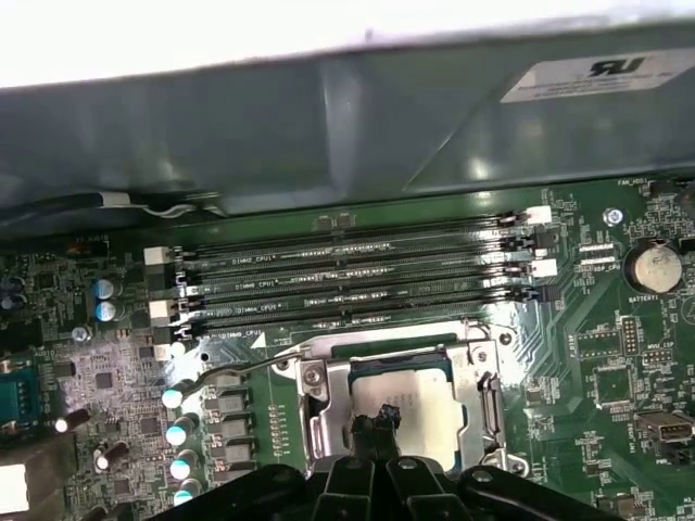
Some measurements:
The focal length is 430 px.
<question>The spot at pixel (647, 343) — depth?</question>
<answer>Close to 0.185 m.</answer>
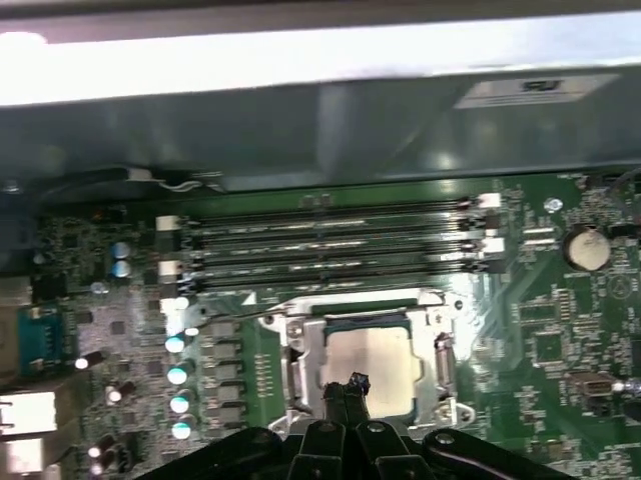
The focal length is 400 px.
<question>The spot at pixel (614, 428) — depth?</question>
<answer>Close to 0.201 m.</answer>
